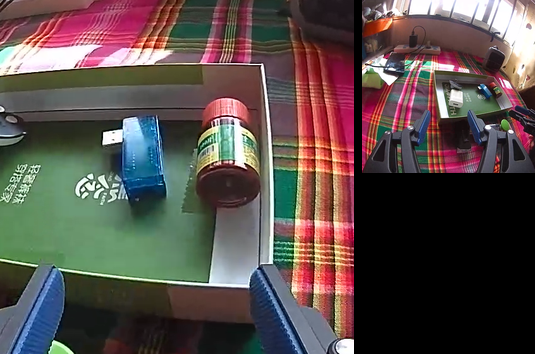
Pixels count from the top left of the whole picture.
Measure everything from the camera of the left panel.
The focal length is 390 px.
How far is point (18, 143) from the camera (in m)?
0.263
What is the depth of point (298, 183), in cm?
20.7
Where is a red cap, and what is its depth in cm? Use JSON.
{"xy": [226, 111], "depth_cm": 20.6}
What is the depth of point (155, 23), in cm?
37.7
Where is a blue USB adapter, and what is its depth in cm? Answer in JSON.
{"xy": [141, 156], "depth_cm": 21.3}
